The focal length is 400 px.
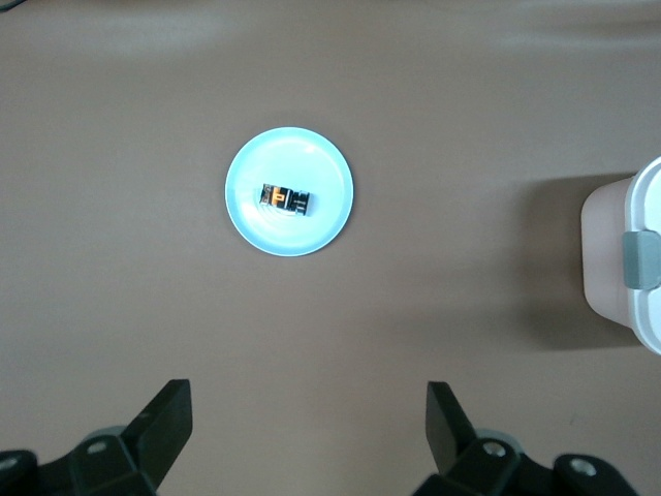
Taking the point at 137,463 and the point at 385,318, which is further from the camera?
the point at 385,318

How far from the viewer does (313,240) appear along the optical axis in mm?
592

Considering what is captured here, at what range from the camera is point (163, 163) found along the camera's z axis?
598 millimetres

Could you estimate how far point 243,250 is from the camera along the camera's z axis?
601 millimetres

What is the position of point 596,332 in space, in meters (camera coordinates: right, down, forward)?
(0.395, 0.120, 0.597)

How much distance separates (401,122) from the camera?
1.937 feet

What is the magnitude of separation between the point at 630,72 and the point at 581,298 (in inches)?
13.30

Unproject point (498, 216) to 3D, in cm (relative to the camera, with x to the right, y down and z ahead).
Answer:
(24.4, -5.3, 59.3)

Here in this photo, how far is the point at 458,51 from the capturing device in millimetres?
585

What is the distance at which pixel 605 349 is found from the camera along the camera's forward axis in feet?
1.960

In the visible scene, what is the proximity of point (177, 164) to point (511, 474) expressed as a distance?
23.72 inches

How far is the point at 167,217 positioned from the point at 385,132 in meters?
0.349

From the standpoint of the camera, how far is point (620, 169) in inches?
23.14

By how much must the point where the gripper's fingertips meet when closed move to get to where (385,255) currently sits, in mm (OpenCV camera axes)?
(88, -57, 433)

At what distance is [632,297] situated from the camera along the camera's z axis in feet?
1.473

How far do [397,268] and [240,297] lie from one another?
9.43 inches

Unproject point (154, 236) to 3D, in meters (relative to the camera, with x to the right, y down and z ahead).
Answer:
(-0.271, -0.025, 0.602)

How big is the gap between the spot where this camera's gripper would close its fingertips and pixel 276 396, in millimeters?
476

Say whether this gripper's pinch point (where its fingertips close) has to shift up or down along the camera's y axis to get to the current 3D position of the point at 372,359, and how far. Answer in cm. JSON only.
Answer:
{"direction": "down", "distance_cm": 9.8}

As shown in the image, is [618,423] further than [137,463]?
Yes

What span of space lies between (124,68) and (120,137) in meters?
0.103

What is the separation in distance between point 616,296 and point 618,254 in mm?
55

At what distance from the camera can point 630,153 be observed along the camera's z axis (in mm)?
587

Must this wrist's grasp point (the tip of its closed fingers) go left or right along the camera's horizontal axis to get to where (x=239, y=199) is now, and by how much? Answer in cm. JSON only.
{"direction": "left", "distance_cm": 12.9}

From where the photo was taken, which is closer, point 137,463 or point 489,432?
point 137,463
